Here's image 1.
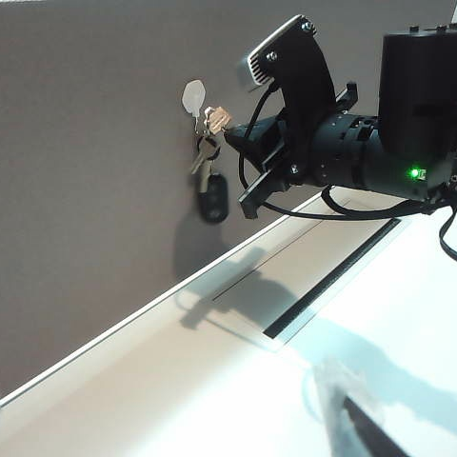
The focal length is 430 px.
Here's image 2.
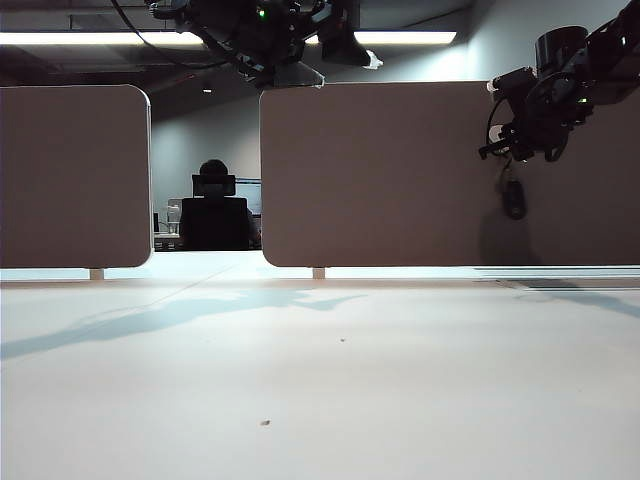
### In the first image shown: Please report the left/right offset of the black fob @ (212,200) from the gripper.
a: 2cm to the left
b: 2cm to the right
b

